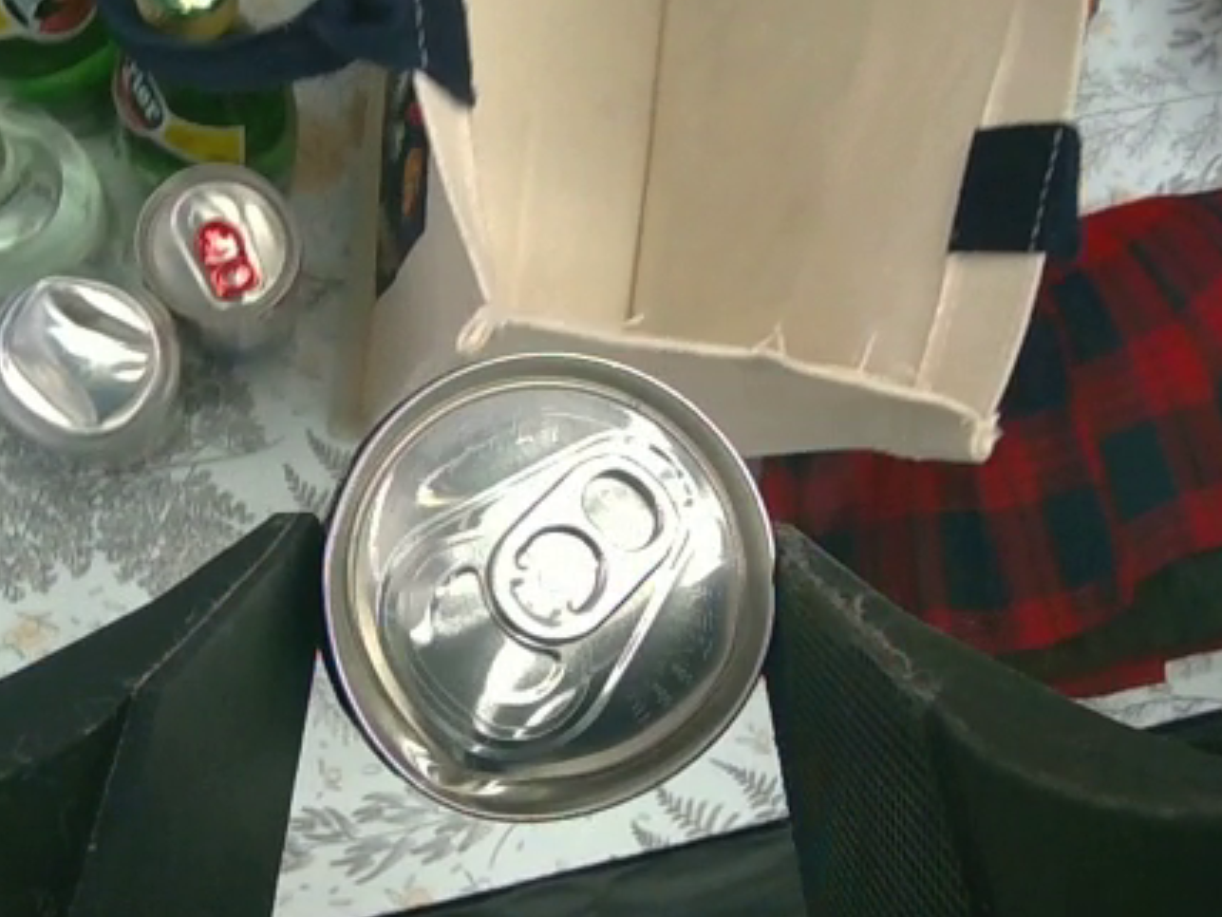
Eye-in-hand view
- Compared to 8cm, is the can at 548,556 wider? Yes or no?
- No
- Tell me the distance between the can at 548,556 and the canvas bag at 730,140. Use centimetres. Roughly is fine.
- 38cm
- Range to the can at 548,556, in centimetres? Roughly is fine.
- 13cm
